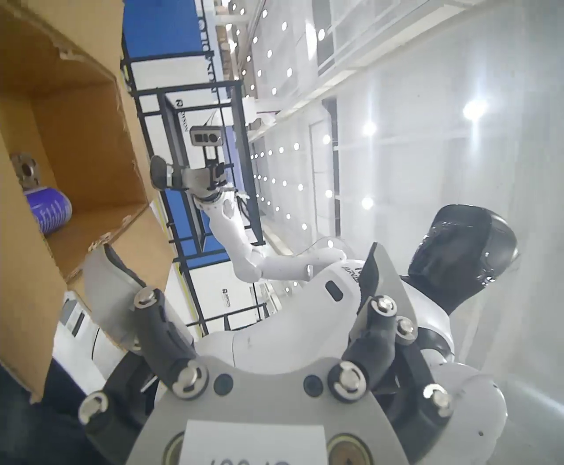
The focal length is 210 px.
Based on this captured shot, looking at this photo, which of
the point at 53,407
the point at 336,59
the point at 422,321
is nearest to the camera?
the point at 422,321

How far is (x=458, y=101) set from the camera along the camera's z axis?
3399mm

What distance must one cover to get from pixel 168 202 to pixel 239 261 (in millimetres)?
2763

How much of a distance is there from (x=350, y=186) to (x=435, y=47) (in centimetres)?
292.0

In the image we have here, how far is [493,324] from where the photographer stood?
11.087ft

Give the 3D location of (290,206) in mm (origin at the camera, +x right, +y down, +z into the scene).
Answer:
(672, -960, 6755)

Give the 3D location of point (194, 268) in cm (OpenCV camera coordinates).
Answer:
(-113.1, 48.0, 315.4)

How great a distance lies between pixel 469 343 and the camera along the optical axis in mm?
3678

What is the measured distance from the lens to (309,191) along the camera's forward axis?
6.126 metres

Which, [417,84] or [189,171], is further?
[417,84]

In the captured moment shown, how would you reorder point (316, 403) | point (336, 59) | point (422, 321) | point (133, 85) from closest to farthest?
point (316, 403)
point (422, 321)
point (133, 85)
point (336, 59)

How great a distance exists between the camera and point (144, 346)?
66 millimetres

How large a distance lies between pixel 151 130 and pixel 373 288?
3.306 meters

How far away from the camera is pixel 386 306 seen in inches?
3.01

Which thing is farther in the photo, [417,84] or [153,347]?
[417,84]

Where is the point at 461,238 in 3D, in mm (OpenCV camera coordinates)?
(437, 4, 460)

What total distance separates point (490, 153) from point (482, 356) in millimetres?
3609

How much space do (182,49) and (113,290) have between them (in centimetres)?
346.1

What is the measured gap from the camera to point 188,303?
322.4cm

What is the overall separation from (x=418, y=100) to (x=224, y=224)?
16.505ft

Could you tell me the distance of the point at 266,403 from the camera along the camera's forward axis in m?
0.053

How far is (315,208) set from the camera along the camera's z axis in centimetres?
611.6

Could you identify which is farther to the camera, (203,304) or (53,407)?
(203,304)
